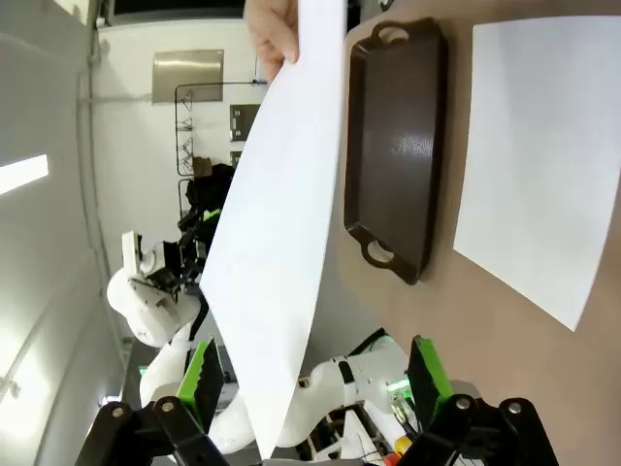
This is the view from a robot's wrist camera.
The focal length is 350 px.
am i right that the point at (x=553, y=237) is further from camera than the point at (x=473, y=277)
Nope
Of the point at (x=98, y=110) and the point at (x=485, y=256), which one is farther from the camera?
The point at (x=98, y=110)
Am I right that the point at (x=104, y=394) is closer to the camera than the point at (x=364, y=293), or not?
Nope
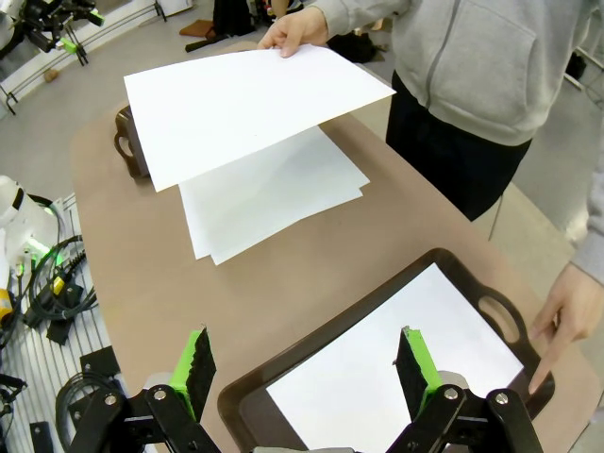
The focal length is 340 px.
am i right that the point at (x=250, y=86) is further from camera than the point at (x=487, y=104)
Nope
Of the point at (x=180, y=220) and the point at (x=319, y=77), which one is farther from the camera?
The point at (x=180, y=220)
